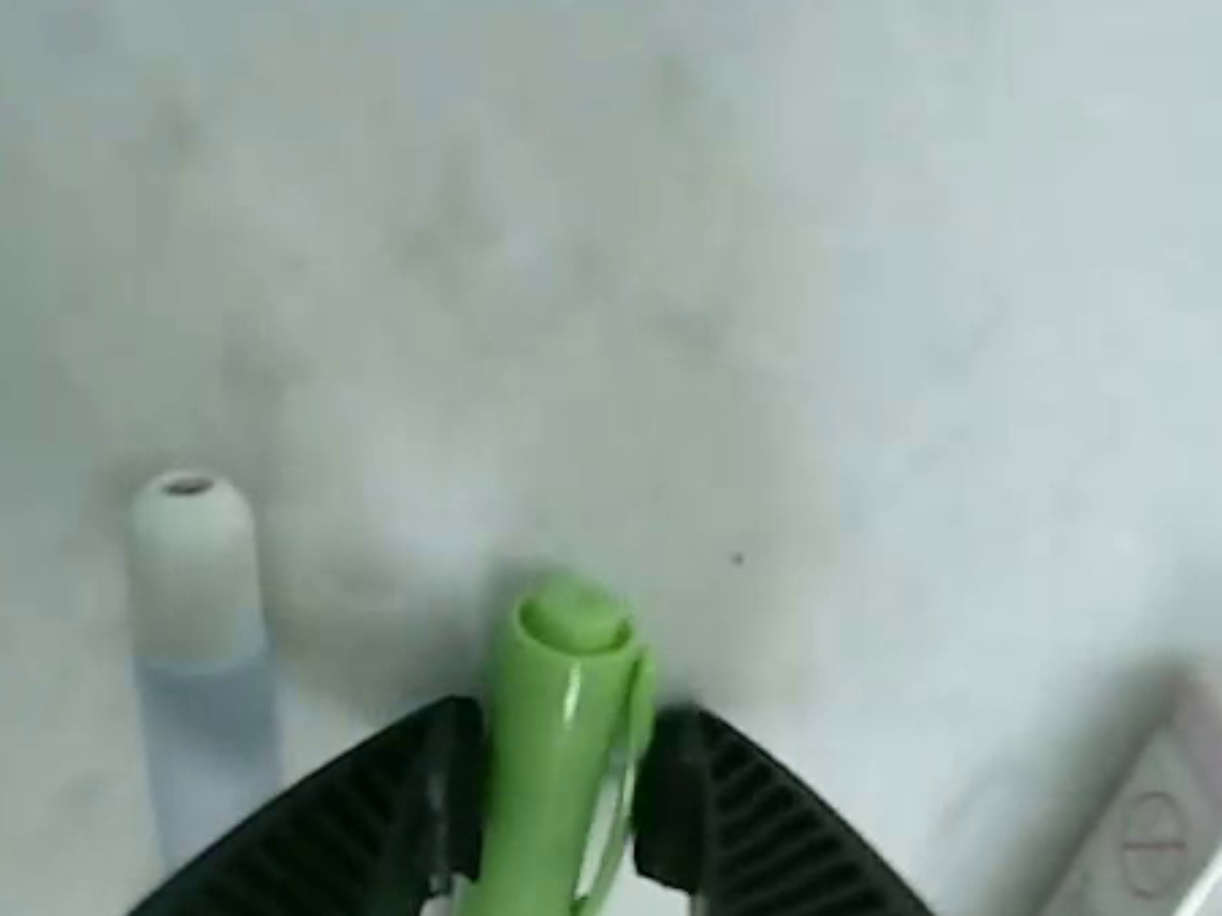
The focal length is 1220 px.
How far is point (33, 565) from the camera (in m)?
0.131
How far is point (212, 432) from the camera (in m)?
0.124
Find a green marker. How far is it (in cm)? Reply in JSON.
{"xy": [575, 684], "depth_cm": 12.9}
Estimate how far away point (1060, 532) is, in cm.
12.8
